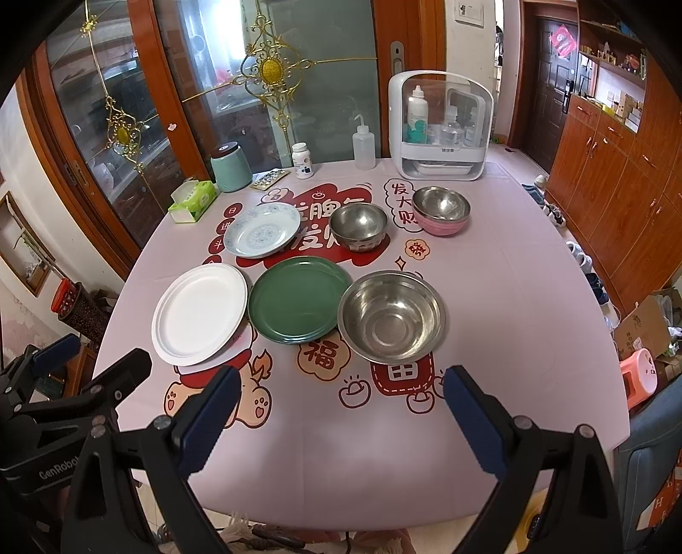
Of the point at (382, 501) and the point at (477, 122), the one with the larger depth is the point at (477, 122).
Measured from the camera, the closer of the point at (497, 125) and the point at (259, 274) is the point at (259, 274).
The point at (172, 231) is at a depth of 637 millimeters.
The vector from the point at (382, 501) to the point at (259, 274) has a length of 444 millimeters.
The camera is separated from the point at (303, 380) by 364 millimeters.
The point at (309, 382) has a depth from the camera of 362 millimeters.
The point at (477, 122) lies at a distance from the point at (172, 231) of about 891 millimeters.
